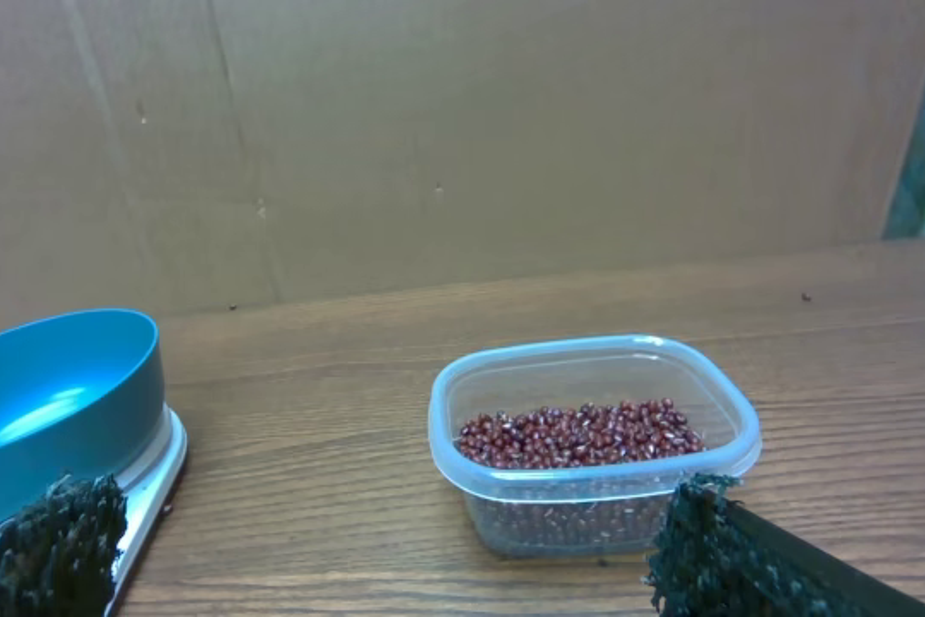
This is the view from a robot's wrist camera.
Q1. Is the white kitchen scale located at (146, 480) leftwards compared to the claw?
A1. Yes

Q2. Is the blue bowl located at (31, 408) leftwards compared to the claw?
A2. Yes

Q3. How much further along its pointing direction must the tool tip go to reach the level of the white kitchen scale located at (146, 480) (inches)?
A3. 8.1 in

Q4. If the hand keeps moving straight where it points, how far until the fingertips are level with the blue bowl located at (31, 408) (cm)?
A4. 26.5 cm

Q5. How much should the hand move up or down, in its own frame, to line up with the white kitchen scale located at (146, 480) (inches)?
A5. 7.1 in down

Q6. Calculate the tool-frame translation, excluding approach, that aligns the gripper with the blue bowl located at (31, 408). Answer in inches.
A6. 10.7 in left, 6.6 in down

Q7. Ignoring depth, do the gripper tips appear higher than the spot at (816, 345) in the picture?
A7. No

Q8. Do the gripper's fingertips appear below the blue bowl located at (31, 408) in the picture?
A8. Yes

